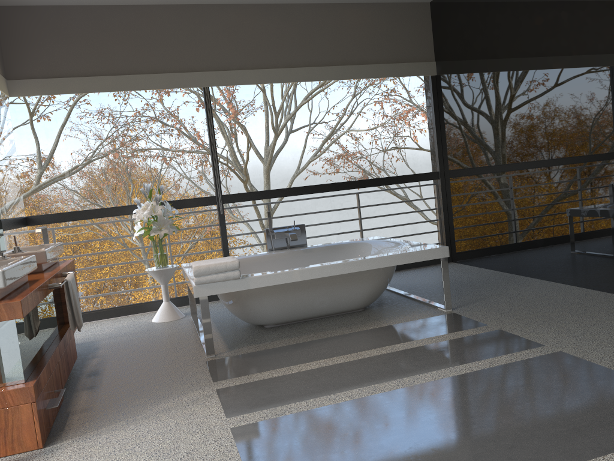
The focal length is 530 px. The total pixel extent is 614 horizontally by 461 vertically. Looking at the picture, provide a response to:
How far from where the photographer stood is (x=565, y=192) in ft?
14.6

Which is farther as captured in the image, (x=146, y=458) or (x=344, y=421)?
(x=344, y=421)

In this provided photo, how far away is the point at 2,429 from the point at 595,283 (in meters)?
4.17

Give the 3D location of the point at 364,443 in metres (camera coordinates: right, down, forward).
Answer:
(0.24, 0.91, 2.21)

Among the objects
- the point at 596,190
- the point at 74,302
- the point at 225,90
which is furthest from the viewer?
the point at 225,90

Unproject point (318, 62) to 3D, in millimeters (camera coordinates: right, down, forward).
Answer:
(125, -1741, 5704)

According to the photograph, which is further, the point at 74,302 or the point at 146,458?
the point at 74,302

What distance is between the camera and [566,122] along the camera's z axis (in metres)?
4.35

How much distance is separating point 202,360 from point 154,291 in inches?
1332

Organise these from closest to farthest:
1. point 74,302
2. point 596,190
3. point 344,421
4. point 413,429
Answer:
point 413,429 < point 344,421 < point 74,302 < point 596,190

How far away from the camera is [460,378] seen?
279cm

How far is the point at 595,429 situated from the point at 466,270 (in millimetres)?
3635

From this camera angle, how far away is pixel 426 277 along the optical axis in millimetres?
5547

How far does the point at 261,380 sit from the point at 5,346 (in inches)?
52.3

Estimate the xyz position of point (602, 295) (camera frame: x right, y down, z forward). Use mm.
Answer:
(2278, 543, 4102)

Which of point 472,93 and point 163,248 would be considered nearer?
point 163,248

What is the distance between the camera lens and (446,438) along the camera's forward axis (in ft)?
7.15

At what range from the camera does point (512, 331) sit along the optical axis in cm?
346

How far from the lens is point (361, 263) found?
3904 millimetres

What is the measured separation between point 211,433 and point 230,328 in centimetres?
190

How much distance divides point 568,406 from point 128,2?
4909 millimetres

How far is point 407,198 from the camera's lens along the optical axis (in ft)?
69.9

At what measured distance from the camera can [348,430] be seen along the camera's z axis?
92.3 inches
